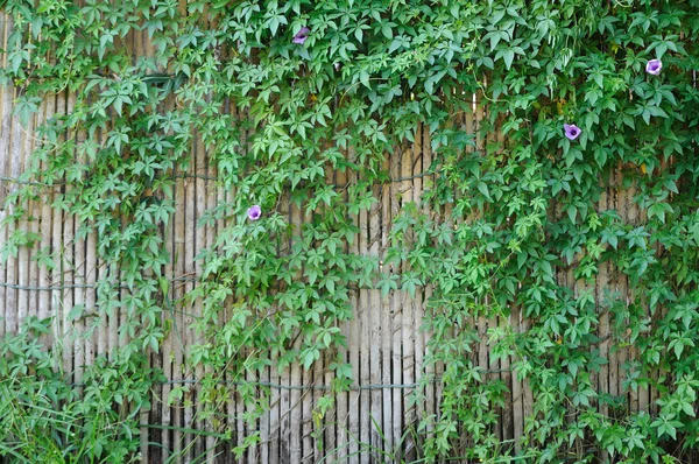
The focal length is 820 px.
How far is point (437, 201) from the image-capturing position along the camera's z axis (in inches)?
159

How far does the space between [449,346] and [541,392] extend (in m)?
0.50

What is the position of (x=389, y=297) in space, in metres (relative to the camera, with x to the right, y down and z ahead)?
(0.20, 0.33, 4.11)

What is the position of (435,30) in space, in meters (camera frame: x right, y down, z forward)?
(0.40, -0.94, 3.86)

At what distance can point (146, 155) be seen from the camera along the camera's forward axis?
157 inches

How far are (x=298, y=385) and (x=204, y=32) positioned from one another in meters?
1.79

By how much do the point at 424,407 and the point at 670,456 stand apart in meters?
1.18

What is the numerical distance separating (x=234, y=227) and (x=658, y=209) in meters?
2.04

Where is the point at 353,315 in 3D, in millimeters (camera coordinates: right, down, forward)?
(20, 414, 4086)

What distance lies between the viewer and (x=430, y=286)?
408 centimetres

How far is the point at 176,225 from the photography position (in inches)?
161

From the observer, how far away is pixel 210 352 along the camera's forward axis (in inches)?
157

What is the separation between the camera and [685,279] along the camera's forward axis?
3984 mm

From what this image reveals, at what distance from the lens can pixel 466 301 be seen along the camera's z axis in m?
4.00

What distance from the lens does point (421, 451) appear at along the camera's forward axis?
13.4 ft

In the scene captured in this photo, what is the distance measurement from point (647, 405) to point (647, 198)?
1.03 m

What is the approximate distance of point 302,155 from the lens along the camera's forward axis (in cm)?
401

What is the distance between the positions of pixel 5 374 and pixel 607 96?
311 cm
